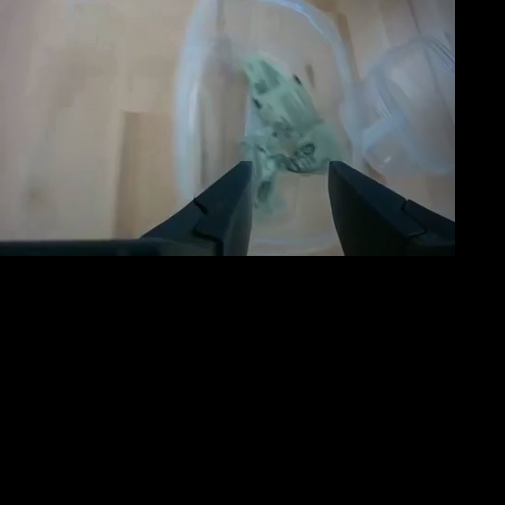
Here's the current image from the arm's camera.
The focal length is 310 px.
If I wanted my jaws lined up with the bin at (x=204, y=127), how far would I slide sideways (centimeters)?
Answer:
5.0 left
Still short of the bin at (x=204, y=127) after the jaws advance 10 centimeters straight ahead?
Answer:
no
